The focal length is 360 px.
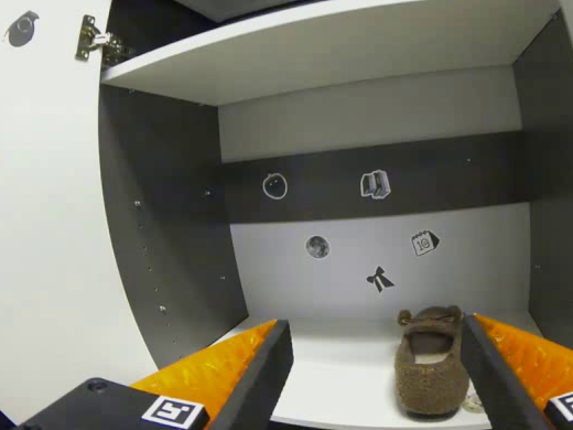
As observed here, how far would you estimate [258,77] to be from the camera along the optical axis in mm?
447

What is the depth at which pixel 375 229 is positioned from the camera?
1.817 ft

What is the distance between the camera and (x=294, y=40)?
0.31 metres

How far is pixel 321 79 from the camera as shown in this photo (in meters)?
0.48

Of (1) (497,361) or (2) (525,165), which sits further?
(2) (525,165)

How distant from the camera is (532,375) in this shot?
0.08m

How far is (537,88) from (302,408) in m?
0.52

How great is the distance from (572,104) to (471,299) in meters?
0.40

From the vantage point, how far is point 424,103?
0.49 metres

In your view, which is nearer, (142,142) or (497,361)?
(497,361)

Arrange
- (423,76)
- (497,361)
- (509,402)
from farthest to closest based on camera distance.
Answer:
(423,76)
(497,361)
(509,402)

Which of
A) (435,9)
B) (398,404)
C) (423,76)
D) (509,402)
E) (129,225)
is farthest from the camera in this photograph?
(423,76)

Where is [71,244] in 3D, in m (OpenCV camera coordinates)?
(-0.232, 0.043, 0.325)

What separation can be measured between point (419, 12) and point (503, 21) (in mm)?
95

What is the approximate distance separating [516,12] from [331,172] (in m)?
0.39

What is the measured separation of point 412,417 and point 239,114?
0.58m

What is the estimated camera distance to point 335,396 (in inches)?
15.01

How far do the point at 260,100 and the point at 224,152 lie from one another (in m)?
0.13

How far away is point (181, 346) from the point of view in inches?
18.95

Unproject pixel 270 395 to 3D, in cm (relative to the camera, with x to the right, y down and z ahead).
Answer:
(-1.0, 7.6, 11.7)

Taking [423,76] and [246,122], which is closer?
[423,76]

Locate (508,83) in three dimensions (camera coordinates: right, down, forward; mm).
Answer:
(333, -224, 424)

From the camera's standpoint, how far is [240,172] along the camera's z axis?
0.63 meters
